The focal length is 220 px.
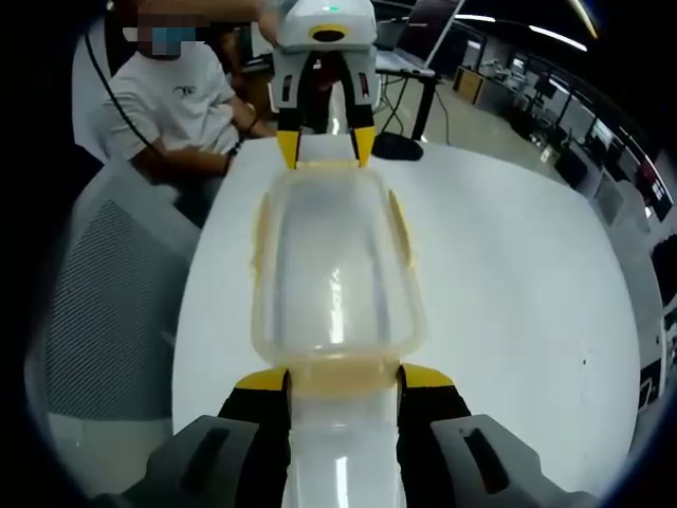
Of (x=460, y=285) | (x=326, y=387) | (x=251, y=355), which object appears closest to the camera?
(x=326, y=387)

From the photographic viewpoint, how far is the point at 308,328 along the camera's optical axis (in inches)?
6.07

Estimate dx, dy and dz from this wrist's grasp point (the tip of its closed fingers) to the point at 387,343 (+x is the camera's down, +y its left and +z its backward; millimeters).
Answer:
(5, -23, -29)

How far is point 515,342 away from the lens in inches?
8.03

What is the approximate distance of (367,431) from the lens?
0.16 metres

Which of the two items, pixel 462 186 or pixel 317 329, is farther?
pixel 462 186

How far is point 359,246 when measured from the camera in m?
0.19

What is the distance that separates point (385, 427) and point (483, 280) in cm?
20.8

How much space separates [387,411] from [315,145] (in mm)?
416

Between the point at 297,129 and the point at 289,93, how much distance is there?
0.04 metres

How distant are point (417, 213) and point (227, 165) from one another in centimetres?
53.7

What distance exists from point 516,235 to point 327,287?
1.111 ft

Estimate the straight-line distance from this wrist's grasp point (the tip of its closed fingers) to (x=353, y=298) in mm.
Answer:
48

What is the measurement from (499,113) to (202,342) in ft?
16.60

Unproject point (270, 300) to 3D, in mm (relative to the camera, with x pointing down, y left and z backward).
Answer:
(30, 55, -166)

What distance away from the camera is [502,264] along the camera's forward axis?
0.26m

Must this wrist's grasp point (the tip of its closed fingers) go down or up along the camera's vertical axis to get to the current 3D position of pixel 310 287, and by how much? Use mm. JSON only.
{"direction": "up", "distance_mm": 36}

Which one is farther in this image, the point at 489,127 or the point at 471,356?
the point at 489,127

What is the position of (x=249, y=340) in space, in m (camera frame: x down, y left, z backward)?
(0.078, 0.091, -0.198)

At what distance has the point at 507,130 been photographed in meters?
2.55

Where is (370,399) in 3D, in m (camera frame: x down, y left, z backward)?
(0.127, -0.026, -0.177)

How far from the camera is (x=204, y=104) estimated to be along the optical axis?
49.2cm

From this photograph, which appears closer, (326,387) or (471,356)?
(326,387)

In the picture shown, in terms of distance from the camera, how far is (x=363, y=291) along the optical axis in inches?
6.71

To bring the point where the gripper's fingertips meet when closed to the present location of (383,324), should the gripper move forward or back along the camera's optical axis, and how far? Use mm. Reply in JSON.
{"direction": "forward", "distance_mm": 34}

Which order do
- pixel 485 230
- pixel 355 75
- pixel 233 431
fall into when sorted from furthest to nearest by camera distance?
1. pixel 485 230
2. pixel 355 75
3. pixel 233 431

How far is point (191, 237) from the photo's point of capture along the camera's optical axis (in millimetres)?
254
